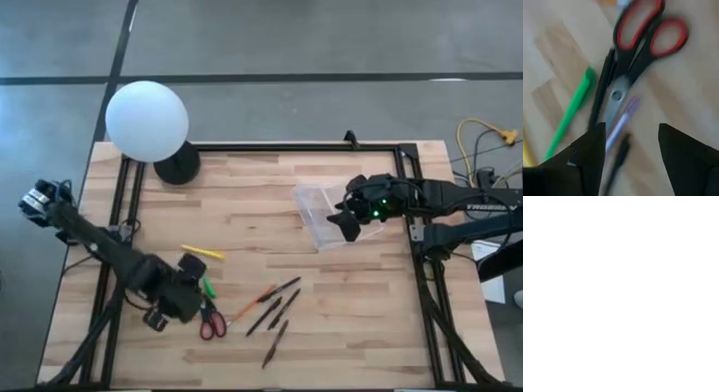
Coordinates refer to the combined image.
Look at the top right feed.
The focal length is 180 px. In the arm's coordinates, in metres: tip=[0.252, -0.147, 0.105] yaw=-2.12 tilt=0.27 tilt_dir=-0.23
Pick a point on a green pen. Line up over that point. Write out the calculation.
Green pen: pixel (572, 111)
Going straight down, the gripper lands at: (632, 107)
Offset right in the picture ≈ -0.072 m
Offset up in the picture ≈ -0.004 m
Picture right, in the arm's axes = (cos(yaw), sin(yaw)) = (cos(-2.12), sin(-2.12)) = (-0.522, -0.853)
Picture up, in the arm's axes = (-sin(yaw), cos(yaw)) = (0.853, -0.522)
Move = offset right · picture right + offset up · picture up = -0.072 · (-0.522, -0.853) + (-0.004) · (0.853, -0.522) = (0.034, 0.064) m
New position = tip + move = (0.252, -0.147) + (0.034, 0.064) = (0.286, -0.083) m
Distance to move = √(0.034² + 0.064²) = 0.072 m
Lined up before moving (within 0.02 m)? 0.072 ≥ 0.02, so no
